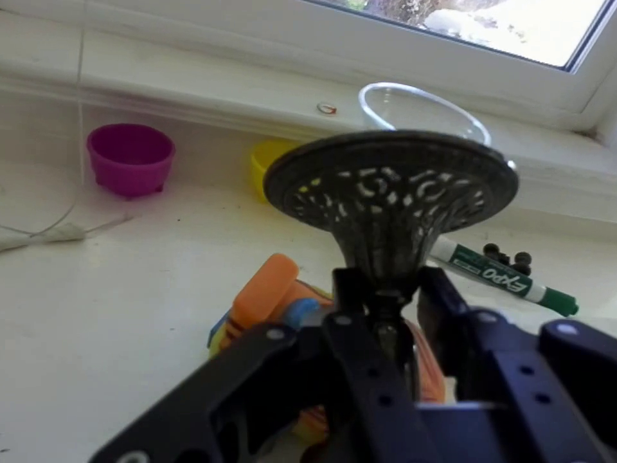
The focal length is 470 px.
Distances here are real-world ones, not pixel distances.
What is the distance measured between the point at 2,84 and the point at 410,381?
0.35m

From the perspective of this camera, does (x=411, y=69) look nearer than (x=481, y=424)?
No

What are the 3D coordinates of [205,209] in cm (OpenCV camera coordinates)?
(-7.8, -1.6, 35.8)

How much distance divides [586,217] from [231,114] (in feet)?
1.28

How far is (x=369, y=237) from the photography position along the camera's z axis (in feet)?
0.50

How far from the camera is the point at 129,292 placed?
28.0 cm

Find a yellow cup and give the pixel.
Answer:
[270,161]

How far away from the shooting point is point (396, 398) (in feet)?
0.29

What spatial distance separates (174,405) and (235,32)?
0.40 m

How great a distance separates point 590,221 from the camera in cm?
50.3

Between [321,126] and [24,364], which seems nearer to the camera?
[24,364]

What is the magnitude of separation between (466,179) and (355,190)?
0.112 ft

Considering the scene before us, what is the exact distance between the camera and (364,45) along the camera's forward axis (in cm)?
44.5

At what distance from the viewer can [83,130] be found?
0.38m

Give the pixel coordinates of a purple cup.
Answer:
[131,161]

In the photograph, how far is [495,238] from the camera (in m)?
0.43

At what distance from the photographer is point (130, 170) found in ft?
1.07

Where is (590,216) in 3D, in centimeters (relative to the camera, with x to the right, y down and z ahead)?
(30.3, -1.6, 50.9)

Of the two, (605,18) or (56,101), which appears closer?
(56,101)

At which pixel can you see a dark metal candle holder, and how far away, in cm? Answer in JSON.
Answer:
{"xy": [394, 187], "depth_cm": 14.3}

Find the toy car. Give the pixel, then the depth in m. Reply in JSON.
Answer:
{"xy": [265, 296], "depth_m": 0.219}
